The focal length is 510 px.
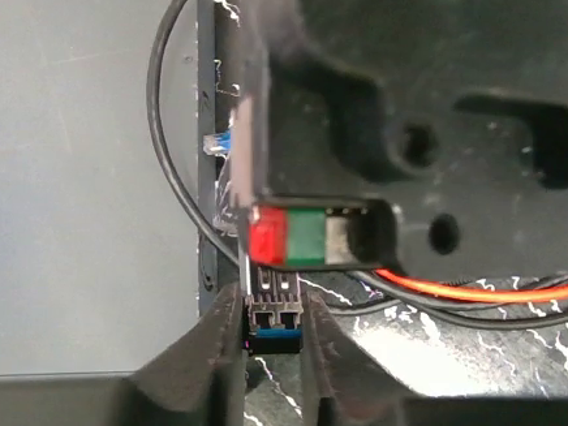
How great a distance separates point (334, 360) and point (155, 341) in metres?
0.180

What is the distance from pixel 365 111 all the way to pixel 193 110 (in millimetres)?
255

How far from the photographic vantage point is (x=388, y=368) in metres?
0.278

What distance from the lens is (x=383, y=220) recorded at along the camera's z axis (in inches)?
1.65

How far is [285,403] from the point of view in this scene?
0.914 ft

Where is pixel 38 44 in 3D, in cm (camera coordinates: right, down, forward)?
(-14.5, -9.9, 30.2)

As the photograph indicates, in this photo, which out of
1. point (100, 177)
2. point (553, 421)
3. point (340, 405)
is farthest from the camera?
point (100, 177)

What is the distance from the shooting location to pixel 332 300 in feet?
0.951

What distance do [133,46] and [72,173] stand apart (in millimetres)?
81

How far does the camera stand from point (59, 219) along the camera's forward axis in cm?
27.4

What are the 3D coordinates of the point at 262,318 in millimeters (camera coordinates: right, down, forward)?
(-5, 26, 126)

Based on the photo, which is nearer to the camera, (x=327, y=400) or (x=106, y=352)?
(x=327, y=400)

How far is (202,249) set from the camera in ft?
0.877

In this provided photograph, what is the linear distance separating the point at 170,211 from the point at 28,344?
0.330ft

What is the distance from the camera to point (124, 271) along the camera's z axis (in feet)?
0.861

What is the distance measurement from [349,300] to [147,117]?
0.147 meters

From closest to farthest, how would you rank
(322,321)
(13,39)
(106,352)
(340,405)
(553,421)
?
1. (553,421)
2. (340,405)
3. (322,321)
4. (106,352)
5. (13,39)

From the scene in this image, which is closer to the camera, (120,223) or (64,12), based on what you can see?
(120,223)

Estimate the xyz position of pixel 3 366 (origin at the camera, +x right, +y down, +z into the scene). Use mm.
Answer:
(-145, 80, 257)

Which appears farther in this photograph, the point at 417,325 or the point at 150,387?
the point at 417,325

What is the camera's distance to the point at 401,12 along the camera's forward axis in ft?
0.114

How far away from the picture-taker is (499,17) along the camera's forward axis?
0.122ft

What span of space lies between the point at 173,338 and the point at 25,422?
0.228 meters
